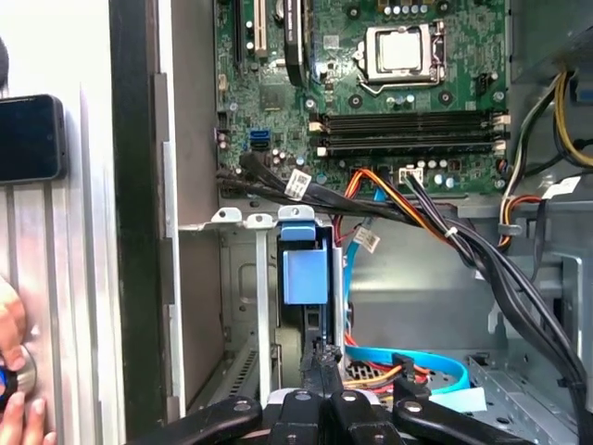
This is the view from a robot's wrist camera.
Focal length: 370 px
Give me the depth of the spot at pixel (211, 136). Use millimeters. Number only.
304
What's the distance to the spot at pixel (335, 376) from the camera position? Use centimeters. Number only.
14.1
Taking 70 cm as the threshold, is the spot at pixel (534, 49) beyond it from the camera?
no
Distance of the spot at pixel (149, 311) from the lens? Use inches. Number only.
6.5
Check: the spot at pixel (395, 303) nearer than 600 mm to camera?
yes
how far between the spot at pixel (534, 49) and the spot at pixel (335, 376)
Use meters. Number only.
0.290
